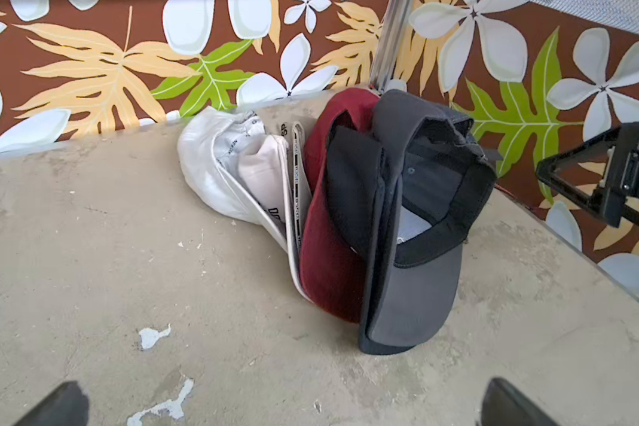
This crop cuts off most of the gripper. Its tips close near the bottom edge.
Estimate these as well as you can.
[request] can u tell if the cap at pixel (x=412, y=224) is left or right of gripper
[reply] Right, judging by the image.
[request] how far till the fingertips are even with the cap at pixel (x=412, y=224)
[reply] 327 millimeters more.
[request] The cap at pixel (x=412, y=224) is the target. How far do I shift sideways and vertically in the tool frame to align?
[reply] Move the gripper 143 millimeters to the right and 164 millimeters down.
